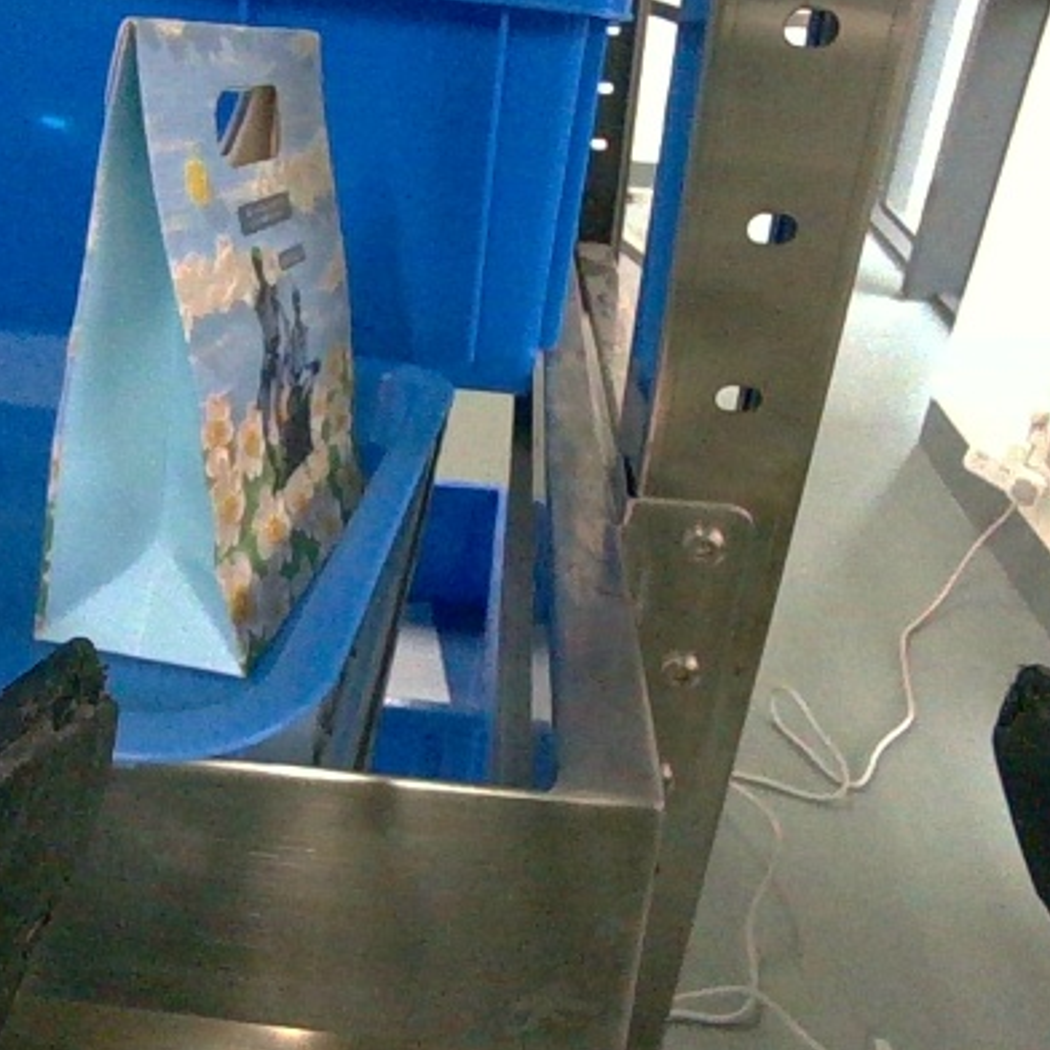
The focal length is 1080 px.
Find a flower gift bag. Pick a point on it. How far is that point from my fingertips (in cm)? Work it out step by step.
Where the fingertips would meet: pixel (559, 681), depth: about 10.1 cm
Flower gift bag: pixel (204, 494), depth: about 25.6 cm
Forward = object depth - fingertip depth = 25.6 - 10.1 = 15.5 cm
Right of the fingertips: about -7.0 cm
Down from the fingertips: about -1.0 cm
Total distance = sqrt(forward^2 + right^2 + down^2) = sqrt(15.5^2 + (-7.0)^2 + (-1.0)^2) = 17.0 cm
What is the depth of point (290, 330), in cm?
30.2
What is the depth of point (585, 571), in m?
0.302
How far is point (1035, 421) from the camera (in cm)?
170.2
